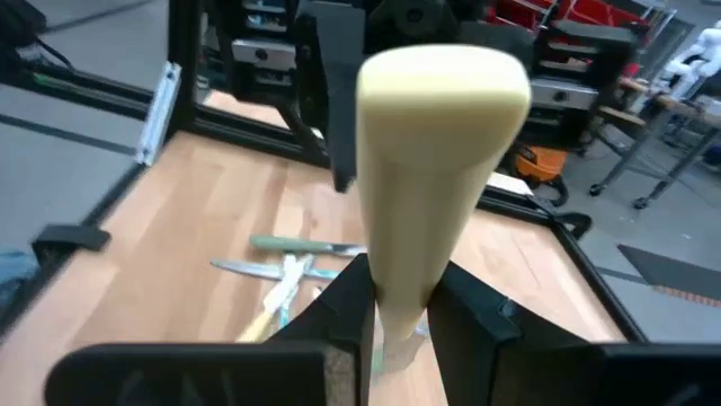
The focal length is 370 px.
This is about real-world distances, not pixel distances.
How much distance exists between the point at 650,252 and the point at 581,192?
0.750 metres

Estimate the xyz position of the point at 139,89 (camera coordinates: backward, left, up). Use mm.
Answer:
(-614, 381, 193)

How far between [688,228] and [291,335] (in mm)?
4584

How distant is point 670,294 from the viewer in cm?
239.0

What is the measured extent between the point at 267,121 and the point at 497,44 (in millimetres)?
587

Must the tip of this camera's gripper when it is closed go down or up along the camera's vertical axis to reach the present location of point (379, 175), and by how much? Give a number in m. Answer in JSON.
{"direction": "up", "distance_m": 0.023}

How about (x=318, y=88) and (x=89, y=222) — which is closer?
(x=318, y=88)

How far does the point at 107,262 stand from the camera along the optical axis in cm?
36.7

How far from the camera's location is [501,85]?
43 mm

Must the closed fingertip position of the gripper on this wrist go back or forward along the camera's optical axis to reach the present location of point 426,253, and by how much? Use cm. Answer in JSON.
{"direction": "back", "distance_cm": 3.8}

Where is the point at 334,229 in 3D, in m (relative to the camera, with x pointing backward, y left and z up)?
(-0.521, 0.042, -0.037)

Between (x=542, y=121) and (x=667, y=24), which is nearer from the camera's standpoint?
(x=542, y=121)

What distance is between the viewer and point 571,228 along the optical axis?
0.743 meters

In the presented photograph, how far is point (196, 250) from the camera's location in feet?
1.357

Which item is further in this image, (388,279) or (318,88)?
(318,88)

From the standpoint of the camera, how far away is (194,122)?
0.594m

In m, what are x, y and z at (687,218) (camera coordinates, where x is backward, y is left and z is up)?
(-3.643, -3.265, -0.148)

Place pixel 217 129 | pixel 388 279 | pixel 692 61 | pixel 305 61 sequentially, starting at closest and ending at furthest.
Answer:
pixel 388 279
pixel 305 61
pixel 217 129
pixel 692 61

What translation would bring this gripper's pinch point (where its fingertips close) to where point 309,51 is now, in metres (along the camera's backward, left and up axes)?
(-0.056, 0.035, 0.087)

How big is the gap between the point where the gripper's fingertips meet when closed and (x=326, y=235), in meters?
0.402

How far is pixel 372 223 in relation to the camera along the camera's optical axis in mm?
67

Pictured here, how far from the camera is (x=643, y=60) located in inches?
158.71

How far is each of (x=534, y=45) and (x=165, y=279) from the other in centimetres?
38.1

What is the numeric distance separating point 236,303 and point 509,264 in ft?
1.408

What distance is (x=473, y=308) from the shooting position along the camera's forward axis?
71 millimetres

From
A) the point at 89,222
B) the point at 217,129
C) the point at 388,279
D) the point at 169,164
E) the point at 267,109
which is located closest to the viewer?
the point at 388,279

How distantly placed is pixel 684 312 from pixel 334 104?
3.042m
